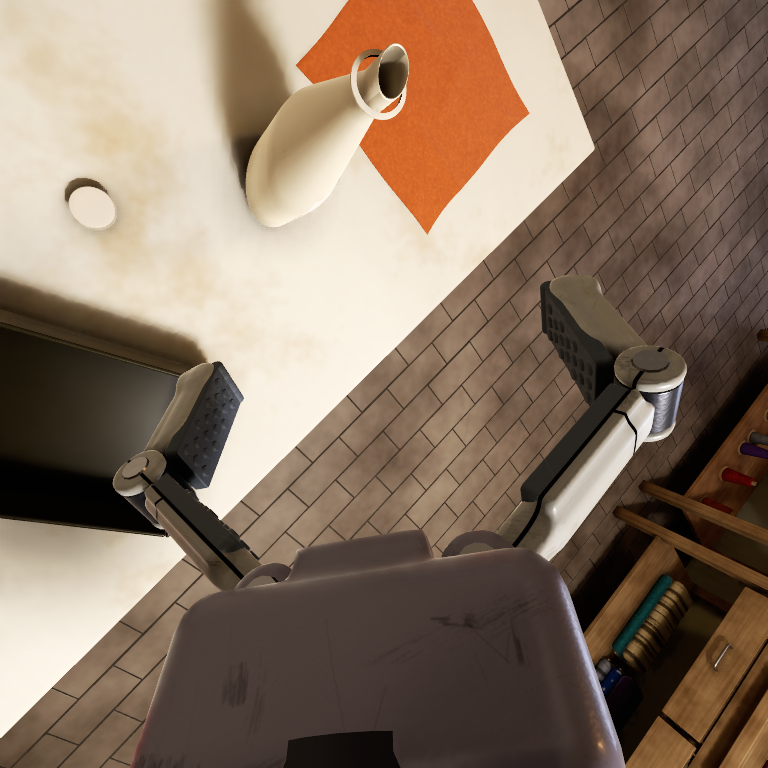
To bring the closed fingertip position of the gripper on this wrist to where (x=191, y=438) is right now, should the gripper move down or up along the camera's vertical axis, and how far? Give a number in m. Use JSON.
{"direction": "down", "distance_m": 0.026}

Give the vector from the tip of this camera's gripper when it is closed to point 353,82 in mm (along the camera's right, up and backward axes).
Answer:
(-15, 149, -106)

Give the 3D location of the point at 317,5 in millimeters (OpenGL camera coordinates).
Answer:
(-66, 377, -439)

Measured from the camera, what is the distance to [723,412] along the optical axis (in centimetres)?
256.6

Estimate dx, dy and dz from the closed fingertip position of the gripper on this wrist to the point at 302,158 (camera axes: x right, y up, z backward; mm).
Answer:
(-55, 145, -178)

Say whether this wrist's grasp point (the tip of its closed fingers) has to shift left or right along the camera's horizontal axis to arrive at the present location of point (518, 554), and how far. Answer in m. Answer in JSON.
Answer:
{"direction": "right", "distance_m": 0.019}

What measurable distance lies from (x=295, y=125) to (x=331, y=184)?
0.045m

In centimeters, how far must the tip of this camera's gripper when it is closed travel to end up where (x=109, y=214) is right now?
37.3

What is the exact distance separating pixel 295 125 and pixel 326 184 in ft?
0.139

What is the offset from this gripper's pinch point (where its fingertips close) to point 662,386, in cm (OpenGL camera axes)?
(5.2, -1.2, 4.9)

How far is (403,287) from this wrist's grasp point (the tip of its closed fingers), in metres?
0.427

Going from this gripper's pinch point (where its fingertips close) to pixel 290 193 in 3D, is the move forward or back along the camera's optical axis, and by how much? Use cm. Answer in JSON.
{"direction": "forward", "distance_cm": 21.2}

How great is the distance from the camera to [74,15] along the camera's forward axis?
0.360 metres

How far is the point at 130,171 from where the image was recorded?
39.7 cm

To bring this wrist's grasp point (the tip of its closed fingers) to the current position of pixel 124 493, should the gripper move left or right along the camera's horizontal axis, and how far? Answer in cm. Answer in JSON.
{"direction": "left", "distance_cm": 5.6}

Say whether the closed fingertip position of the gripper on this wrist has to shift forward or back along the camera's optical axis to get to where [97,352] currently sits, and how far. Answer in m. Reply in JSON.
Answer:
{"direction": "forward", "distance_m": 0.224}

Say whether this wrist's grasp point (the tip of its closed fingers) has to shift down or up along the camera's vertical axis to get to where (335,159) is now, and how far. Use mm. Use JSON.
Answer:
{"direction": "up", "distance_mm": 137}

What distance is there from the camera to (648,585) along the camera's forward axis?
6.857 ft

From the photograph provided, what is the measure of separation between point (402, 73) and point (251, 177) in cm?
21.8

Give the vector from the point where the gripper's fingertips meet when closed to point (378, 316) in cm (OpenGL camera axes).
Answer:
(-0.5, 7.0, -40.5)
